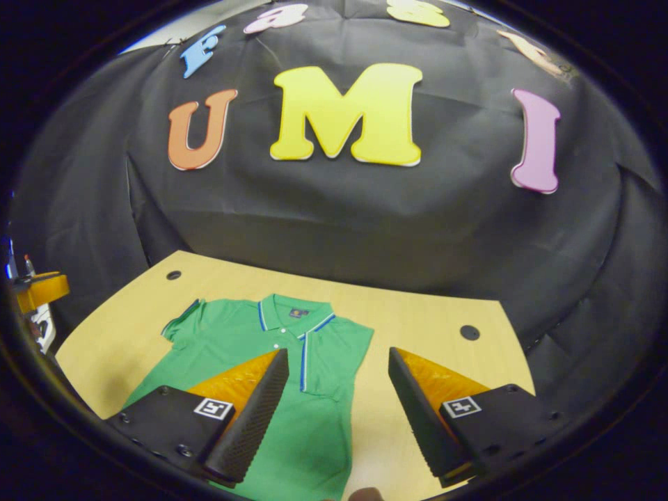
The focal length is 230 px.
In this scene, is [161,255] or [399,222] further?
[161,255]

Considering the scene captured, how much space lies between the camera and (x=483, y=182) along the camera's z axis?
38.4 centimetres

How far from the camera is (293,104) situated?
411mm

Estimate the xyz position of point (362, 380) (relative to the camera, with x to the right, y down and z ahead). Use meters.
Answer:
(0.049, 0.259, 0.329)

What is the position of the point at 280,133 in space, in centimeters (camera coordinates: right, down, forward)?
(-12.7, -31.5, 45.2)

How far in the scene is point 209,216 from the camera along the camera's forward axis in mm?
601

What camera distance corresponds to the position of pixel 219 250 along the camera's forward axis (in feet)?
2.186

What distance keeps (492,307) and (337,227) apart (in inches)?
19.85

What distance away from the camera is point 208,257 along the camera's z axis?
708 millimetres

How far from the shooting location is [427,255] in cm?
51.4

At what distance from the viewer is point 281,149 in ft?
1.543

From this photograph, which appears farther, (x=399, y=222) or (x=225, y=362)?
(x=399, y=222)

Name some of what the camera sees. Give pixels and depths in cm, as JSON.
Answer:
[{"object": "table", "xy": [446, 306], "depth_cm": 51.2}, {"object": "shirt", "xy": [251, 347], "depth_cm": 37.9}]

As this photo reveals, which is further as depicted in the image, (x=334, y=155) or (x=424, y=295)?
(x=424, y=295)

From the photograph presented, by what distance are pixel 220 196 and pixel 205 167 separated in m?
0.118

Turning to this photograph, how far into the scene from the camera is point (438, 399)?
0.232 ft

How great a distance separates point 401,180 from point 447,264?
26.1 centimetres

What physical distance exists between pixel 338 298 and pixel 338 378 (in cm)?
24.5
